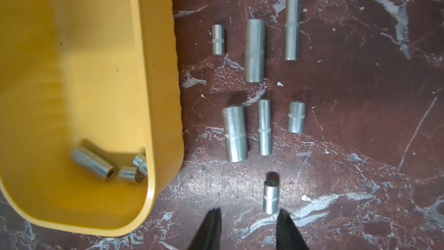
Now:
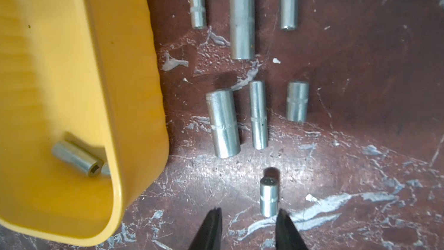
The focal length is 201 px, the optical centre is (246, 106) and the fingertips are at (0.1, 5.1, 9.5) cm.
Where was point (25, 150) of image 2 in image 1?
[48, 153]
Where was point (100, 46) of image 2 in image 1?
[149, 68]
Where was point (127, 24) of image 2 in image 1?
[163, 50]
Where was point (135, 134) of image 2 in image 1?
[165, 140]
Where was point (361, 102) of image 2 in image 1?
[345, 119]
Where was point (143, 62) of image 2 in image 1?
[170, 81]
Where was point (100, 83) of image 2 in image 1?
[147, 97]
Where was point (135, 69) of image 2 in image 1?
[167, 86]
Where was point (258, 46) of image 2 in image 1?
[266, 72]
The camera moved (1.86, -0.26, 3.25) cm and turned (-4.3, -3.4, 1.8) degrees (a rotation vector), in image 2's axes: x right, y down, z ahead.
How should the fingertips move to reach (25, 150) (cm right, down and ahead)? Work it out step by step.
In image 1: (48, 153)
Lens distortion: small
With the camera's turn undone = (48, 153) rotated by (4.3, 3.4, -1.8) degrees = (74, 141)
Parallax in x = 74 - 25 = 49 px
Pixels from centre = 74 - 246 = -172 px
Depth = (focal length × move right - pixels from centre × move ahead) / parallax = (201 × 1.86 - (-172) × 3.25) / 49 = (373.86 - (-559)) / 49 = 932.86 / 49 = 19.0 cm
Right of the camera ≈ -21.0 cm
Down from the camera ≈ 3.9 cm
Offset = (right, down, depth) - fingertips = (-21.0, 3.9, 19.0) - (0.1, 5.1, 9.5) = (-21.1, -1.2, 9.5) cm
Would the fingertips close on that exact spot? no
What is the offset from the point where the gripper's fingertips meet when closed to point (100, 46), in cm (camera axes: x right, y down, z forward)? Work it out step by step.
In image 1: (149, 68)
Lens distortion: small
With the camera's turn undone = (149, 68) rotated by (4.3, 3.4, -1.8) degrees = (161, 56)
Parallax in x = 161 - 100 = 61 px
Pixels from centre = 161 - 246 = -85 px
Depth = (focal length × move right - pixels from centre × move ahead) / parallax = (201 × 1.86 - (-85) × 3.25) / 61 = (373.86 - (-276.25)) / 61 = 650.11 / 61 = 10.7 cm
Right of the camera ≈ -7.8 cm
Down from the camera ≈ -3.0 cm
Offset = (right, down, depth) - fingertips = (-7.8, -3.0, 10.7) - (0.1, 5.1, 9.5) = (-7.9, -8.1, 1.2) cm
Would the fingertips close on that exact spot? no
